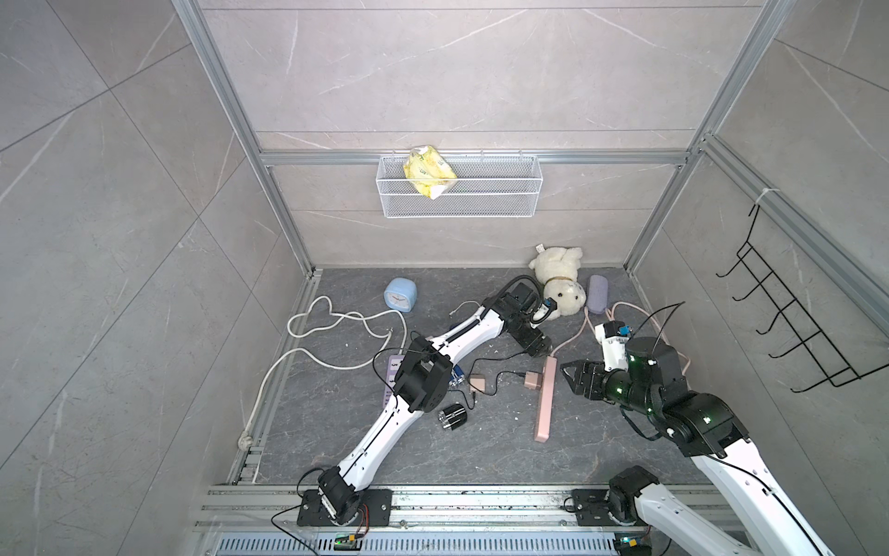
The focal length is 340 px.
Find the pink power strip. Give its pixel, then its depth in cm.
(549, 395), 88.5 cm
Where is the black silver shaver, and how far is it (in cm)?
(454, 416), 85.5 cm
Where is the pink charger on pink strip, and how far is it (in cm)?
(531, 382), 92.6 cm
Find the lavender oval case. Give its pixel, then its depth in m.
(597, 283), 1.150 m
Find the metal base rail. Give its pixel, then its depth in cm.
(229, 522), 73.8 cm
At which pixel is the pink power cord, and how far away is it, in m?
(624, 303), 1.105 m
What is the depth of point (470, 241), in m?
1.174
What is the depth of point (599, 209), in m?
1.085
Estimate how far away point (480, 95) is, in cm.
82.7
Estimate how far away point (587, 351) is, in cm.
101.3
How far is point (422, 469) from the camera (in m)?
0.808
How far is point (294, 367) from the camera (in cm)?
98.6
